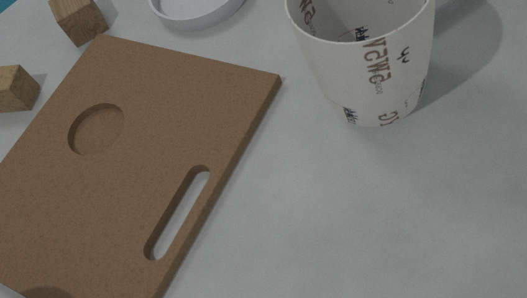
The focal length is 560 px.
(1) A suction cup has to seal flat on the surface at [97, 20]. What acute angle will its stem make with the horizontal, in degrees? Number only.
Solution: 0
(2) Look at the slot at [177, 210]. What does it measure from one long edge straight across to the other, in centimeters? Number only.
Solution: 1.6
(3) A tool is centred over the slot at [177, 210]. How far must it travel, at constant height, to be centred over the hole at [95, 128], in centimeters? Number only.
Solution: 10.3
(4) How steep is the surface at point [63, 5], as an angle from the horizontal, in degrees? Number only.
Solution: 0
